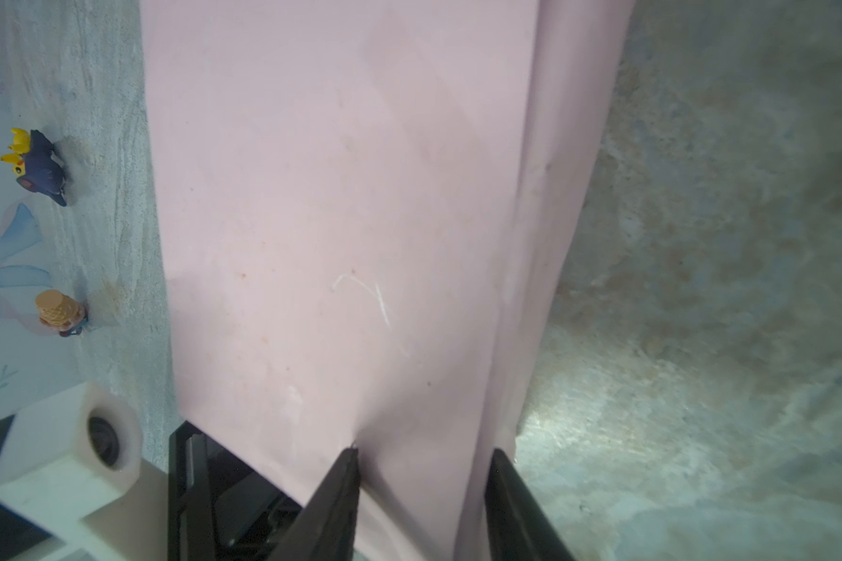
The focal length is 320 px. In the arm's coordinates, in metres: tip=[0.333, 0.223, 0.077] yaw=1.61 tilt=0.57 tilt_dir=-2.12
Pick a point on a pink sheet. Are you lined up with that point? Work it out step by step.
Pink sheet: pixel (375, 141)
Where the gripper would land: (428, 467)
Gap right in the picture: about -0.008 m
Gap up in the picture: about 0.084 m
Picture right, in the arm's axes = (cos(yaw), sin(yaw)) = (cos(1.61), sin(1.61)) = (-0.039, 0.999)
Picture up, in the arm's axes = (-sin(yaw), cos(yaw)) = (-0.999, -0.039)
Move = gap right * picture right + gap up * picture up = -0.008 * (-0.039, 0.999) + 0.084 * (-0.999, -0.039) = (-0.084, -0.011) m
Target = tip + move = (0.333, 0.223) + (-0.084, -0.011) = (0.249, 0.212) m
Distance to move = sqrt((-0.084)^2 + (-0.011)^2) = 0.085 m
Lined up (within 0.02 m)? 0.085 >= 0.02, so no
